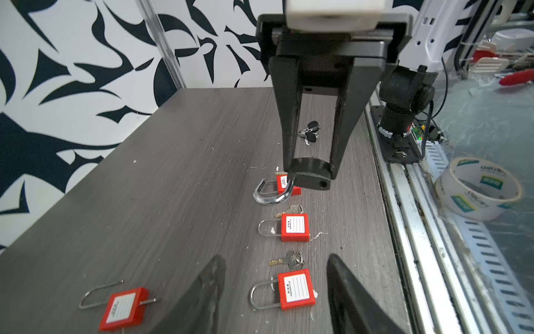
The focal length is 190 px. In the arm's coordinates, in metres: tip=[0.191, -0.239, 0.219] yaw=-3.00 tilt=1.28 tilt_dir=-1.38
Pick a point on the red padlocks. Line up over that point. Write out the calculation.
Red padlocks: at (295, 228)
Where the gripper would land: (298, 328)
Gap right in the picture: about 0.008 m
Gap up in the picture: about 0.115 m
Picture right, in the arm's axes = (cos(yaw), sin(yaw)) = (cos(-3.00), sin(-3.00)) = (-0.990, -0.141)
Picture up, in the arm's axes = (-sin(yaw), cos(yaw)) = (0.141, -0.990)
Move = gap right * picture right + gap up * picture up = 0.008 * (-0.990, -0.141) + 0.115 * (0.141, -0.990) = (0.008, -0.115) m
Goal = tip + move = (0.191, -0.239) + (0.008, -0.115) = (0.199, -0.354) m
Length of the move = sqrt(0.008^2 + (-0.115)^2) = 0.115 m
Lined up before the move (within 0.02 m)? 0.115 >= 0.02, so no
